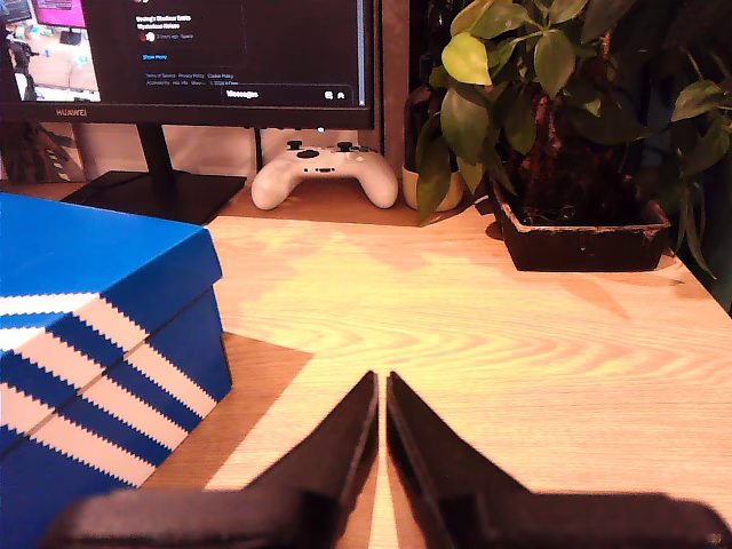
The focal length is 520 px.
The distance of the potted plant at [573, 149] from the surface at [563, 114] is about 37 mm.
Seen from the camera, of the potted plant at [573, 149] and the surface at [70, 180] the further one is the surface at [70, 180].
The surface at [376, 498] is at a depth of 257 mm.
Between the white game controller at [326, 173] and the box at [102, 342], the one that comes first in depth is the box.
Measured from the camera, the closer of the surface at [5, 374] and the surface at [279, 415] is the surface at [5, 374].
